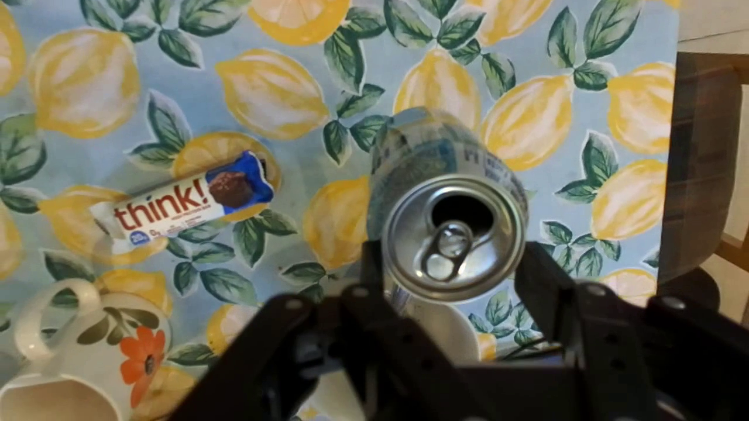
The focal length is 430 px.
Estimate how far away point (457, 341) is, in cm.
36.9
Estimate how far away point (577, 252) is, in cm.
38.6
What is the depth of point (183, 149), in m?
0.329
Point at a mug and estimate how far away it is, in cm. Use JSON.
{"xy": [82, 380], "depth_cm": 28.6}
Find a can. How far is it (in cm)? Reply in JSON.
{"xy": [448, 202], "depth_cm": 16.1}
